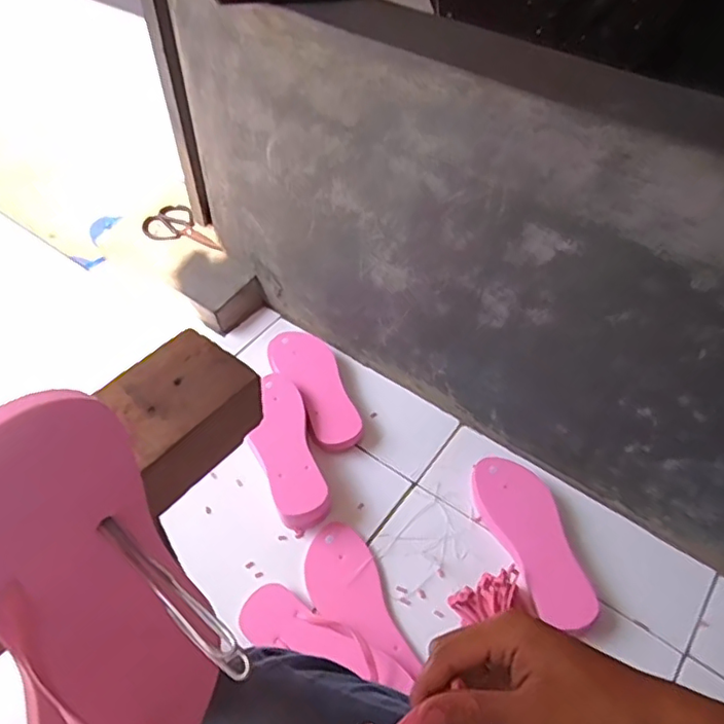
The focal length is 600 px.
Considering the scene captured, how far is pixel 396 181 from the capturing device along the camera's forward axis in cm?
75.7

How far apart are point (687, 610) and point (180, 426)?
29.26 inches

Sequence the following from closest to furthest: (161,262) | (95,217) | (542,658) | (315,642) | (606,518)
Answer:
(542,658), (315,642), (606,518), (161,262), (95,217)

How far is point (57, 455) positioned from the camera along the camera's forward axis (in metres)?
0.222

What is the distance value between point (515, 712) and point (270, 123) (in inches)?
29.72

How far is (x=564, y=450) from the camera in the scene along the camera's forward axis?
2.754 ft

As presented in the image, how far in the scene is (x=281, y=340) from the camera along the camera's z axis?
1026 mm

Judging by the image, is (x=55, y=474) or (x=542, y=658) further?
(x=542, y=658)

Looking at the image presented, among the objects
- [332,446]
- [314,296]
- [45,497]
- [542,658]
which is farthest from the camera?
[314,296]

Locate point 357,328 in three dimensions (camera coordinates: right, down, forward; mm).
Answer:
(-8, -55, 1001)

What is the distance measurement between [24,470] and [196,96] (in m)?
0.817

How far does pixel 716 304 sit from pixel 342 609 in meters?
0.553

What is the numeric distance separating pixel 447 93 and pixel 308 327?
21.22 inches

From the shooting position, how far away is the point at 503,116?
2.023 ft

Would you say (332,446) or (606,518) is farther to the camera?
(332,446)

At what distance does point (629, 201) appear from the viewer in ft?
1.894

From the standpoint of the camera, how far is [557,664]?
320 mm

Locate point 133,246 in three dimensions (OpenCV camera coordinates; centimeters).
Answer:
(-45.7, -23.1, 120.4)

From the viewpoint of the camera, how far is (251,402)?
0.312 m

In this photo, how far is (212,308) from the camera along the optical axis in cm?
106.8

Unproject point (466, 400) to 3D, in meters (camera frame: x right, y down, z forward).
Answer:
(0.161, 0.059, 0.929)

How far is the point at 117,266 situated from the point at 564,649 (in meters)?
1.128

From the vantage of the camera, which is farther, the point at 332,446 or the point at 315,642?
the point at 332,446
